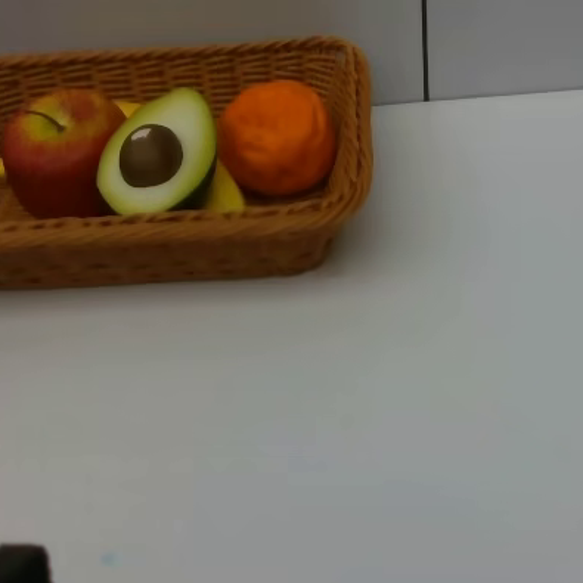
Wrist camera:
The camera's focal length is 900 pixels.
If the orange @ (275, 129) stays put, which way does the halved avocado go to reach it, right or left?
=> right
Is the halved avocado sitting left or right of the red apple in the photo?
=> right
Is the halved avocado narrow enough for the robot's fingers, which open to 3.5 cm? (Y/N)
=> N
